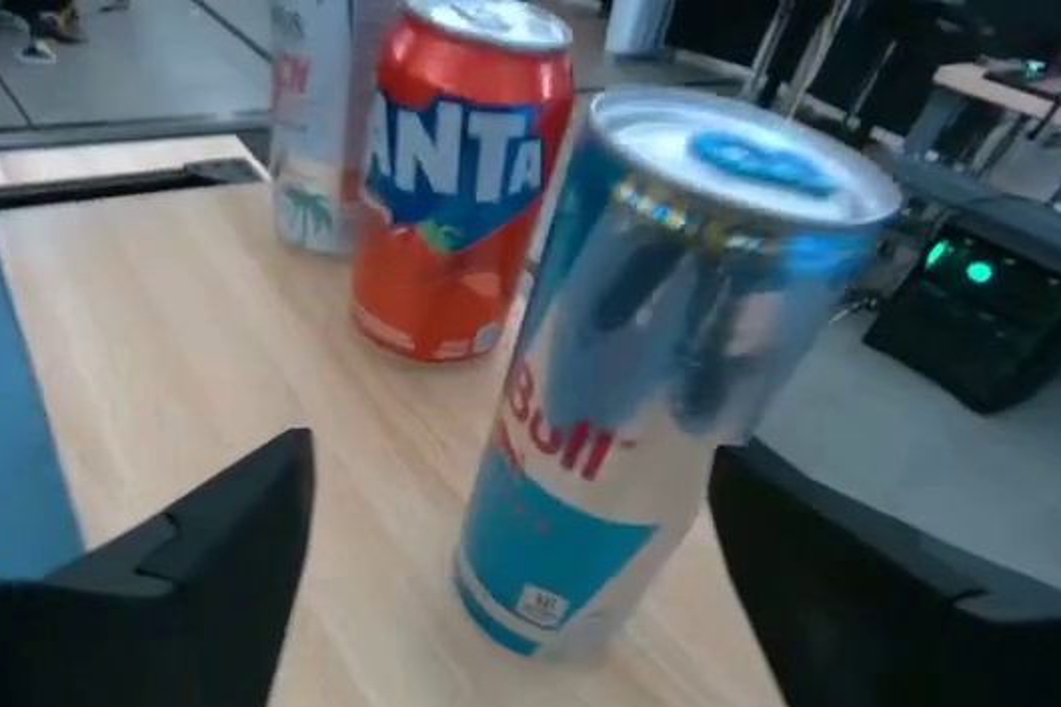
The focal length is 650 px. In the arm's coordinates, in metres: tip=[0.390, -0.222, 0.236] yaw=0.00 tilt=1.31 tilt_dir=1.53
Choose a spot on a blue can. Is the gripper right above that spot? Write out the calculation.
Blue can: at (725, 211)
Where the gripper would land: (459, 697)
Error right in the image ≈ 0.019 m
Error up in the image ≈ 0.011 m
Image right, in the arm's axes = (cos(yaw), sin(yaw)) = (cos(0.00), sin(0.00)) = (1.000, 0.000)
Image up, in the arm's axes = (-sin(yaw), cos(yaw)) = (0.000, 1.000)
Move = error right × image right + error up × image up = 0.019 × (1.000, 0.000) + 0.011 × (0.000, 1.000) = (0.019, 0.011) m
New position = tip + move = (0.390, -0.222) + (0.019, 0.011) = (0.409, -0.211) m
Distance to move = √(0.019² + 0.011²) = 0.022 m
Lined up (within 0.02 m)? 0.022 ≥ 0.02, so no
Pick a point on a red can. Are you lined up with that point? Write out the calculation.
Red can: at (471, 103)
Where the gripper would land: (459, 697)
Error right in the image ≈ -0.015 m
Error up in the image ≈ 0.118 m
Image right, in the arm's axes = (cos(yaw), sin(yaw)) = (cos(0.00), sin(0.00)) = (1.000, 0.000)
Image up, in the arm's axes = (-sin(yaw), cos(yaw)) = (0.000, 1.000)
Move = error right × image right + error up × image up = -0.015 × (1.000, 0.000) + 0.118 × (0.000, 1.000) = (-0.015, 0.118) m
New position = tip + move = (0.390, -0.222) + (-0.015, 0.118) = (0.375, -0.104) m
Distance to move = √((-0.015)² + 0.118²) = 0.119 m
Lined up (within 0.02 m)? 0.119 ≥ 0.02, so no
